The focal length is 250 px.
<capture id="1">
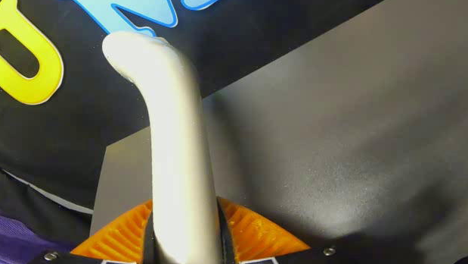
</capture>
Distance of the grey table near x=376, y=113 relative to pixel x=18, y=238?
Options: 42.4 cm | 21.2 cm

42.4 cm

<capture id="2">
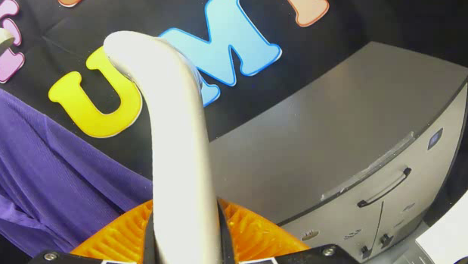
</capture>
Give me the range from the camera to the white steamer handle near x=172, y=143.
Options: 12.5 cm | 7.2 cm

12.5 cm

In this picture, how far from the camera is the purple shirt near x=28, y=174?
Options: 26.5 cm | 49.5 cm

26.5 cm

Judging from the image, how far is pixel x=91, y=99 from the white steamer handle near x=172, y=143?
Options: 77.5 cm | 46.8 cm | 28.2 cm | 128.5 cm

77.5 cm

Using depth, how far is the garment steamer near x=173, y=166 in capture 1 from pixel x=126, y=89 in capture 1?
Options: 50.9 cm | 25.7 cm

50.9 cm

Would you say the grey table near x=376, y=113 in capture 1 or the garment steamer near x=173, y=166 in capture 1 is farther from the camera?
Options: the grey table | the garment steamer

the grey table

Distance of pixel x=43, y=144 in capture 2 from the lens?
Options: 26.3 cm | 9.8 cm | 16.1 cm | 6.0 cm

26.3 cm

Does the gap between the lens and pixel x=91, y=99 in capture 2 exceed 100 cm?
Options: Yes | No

No

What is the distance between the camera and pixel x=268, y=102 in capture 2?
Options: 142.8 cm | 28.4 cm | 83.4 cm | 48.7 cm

83.4 cm

